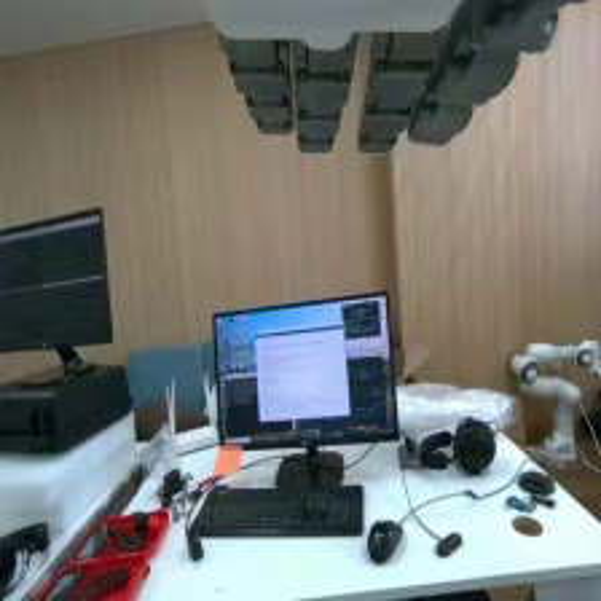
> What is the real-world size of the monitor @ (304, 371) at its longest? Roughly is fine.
54 centimeters.
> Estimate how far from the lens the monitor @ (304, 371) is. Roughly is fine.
110 centimeters.
